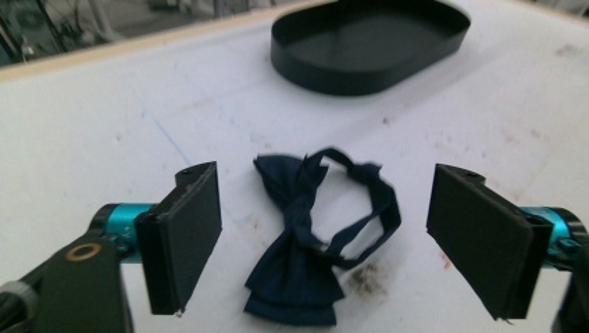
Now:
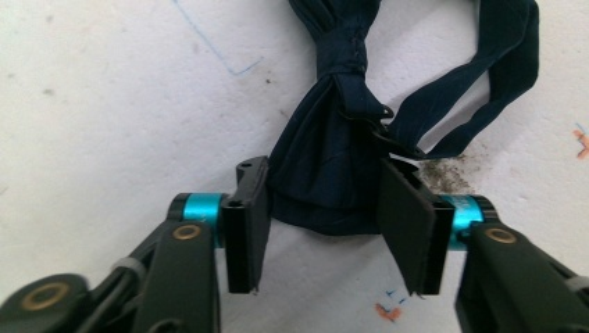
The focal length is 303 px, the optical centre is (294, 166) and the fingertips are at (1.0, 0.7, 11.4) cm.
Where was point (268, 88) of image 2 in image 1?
[256, 230]
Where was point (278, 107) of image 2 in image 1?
[261, 241]
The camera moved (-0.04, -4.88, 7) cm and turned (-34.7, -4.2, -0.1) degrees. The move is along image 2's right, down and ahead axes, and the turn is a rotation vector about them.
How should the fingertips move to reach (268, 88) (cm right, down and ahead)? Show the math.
Same point in image 1: (256, 230)
Lens distortion: small
Without the rotation = (256, 230) rotated by (34.7, 4.2, 0.1) degrees = (278, 39)
Shift in y = 39 − 88 = -49 px
Pixels from centre = 39 − 166 = -127 px
Depth = (focal length × move down − pixels from centre × move ahead) ÷ shift = (303 × (-4.88) − (-127) × 7) ÷ (-49) = (-1478.64 − (-889)) ÷ (-49) = -589.64 ÷ (-49) = 12.0 cm
Right of the camera = (x − centre x) × depth ÷ focal length = (268 − 294) × 12.0 ÷ 303 = -1.0 cm
Down from the camera = (y − centre y) × depth ÷ focal length = (88 − 166) × 12.0 ÷ 303 = -3.1 cm
From the fingertips = (right, down, depth) − fingertips = (-1.0, -3.1, 12.0) − (1.0, 0.7, 11.4) = (-2.0, -3.8, 0.6) cm
Between the fingers? no
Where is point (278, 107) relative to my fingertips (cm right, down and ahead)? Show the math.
Same point in image 1: (261, 241)
Lens distortion: small
Without the rotation = (261, 241) rotated by (34.7, 4.2, 0.1) degrees = (283, 51)
Shift in y = 51 − 107 = -56 px
Pixels from centre = 51 − 166 = -115 px
Depth = (focal length × move down − pixels from centre × move ahead) ÷ shift = (303 × (-4.88) − (-115) × 7) ÷ (-56) = (-1478.64 − (-805)) ÷ (-56) = -673.64 ÷ (-56) = 12.0 cm
Right of the camera = (x − centre x) × depth ÷ focal length = (278 − 294) × 12.0 ÷ 303 = -0.6 cm
Down from the camera = (y − centre y) × depth ÷ focal length = (107 − 166) × 12.0 ÷ 303 = -2.3 cm
From the fingertips = (right, down, depth) − fingertips = (-0.6, -2.3, 12.0) − (1.0, 0.7, 11.4) = (-1.6, -3.0, 0.6) cm
Between the fingers? no
